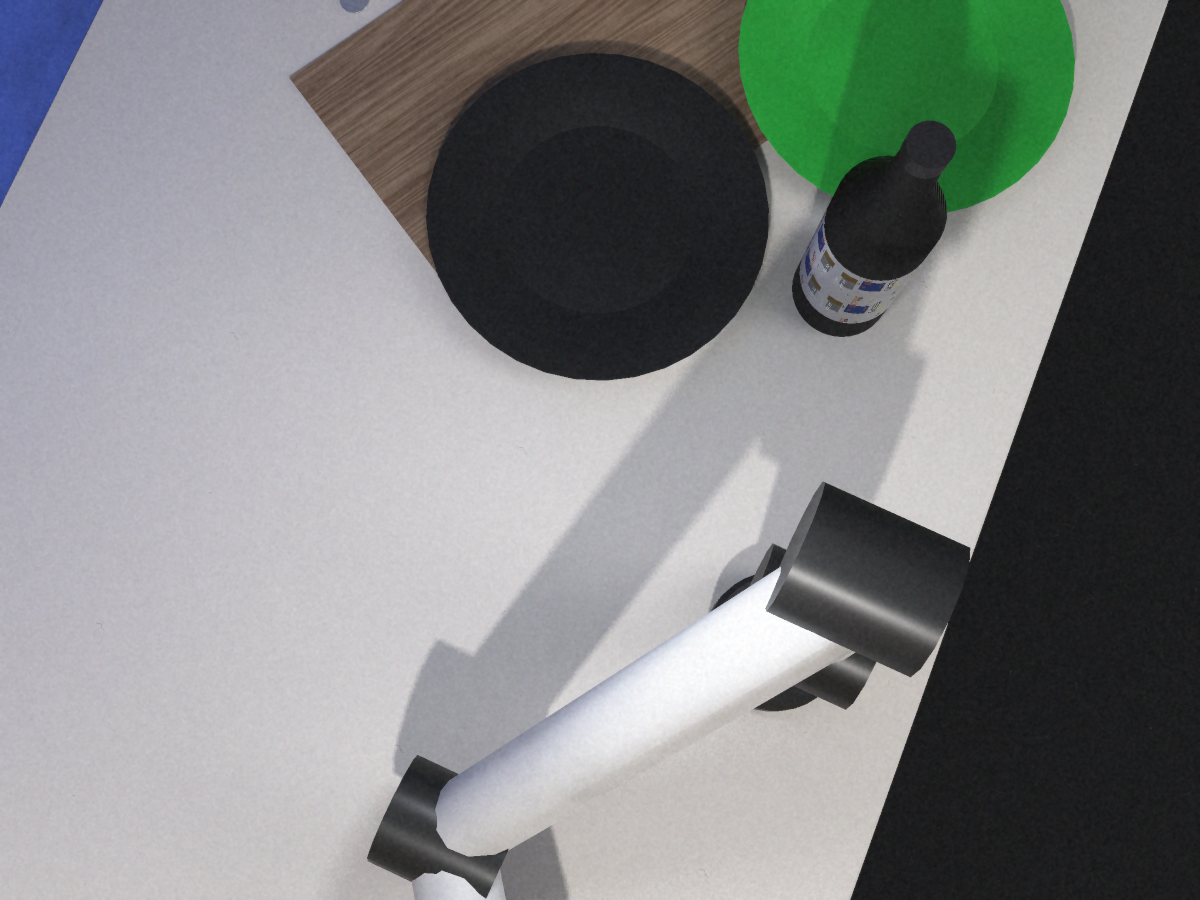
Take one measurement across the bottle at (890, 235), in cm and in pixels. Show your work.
True size ≈ 7.4 cm
Opposite edges: (834, 193), (923, 260)
Size in the image = sqrt((923 - 834)^2 + (260 - 193)^2) = 111 px
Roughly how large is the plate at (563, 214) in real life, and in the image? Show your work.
True size ≈ 26.3 cm
Opposite edges: (427, 207), (767, 225)
Size in the image = sqrt((767 - 427)^2 + (225 - 207)^2) = 340 px
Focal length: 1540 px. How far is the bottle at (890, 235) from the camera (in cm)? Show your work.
Distance from the camera = focal length * true size / size in the image = 1540 * 7.4 / 111 = 102.7 cm
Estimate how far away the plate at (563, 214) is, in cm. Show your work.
Distance from the camera = focal length * true size / size in the image = 1540 * 26.3 / 340 = 119.1 cm
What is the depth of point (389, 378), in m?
1.185
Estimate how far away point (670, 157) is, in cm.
121.7
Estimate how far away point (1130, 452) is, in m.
2.114
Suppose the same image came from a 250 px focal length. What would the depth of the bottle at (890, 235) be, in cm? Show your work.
Distance from the camera = focal length * true size / size in the image = 250 * 7.4 / 111 = 16.7 cm
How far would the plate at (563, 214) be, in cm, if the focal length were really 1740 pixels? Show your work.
Distance from the camera = focal length * true size / size in the image = 1740 * 26.3 / 340 = 134.6 cm
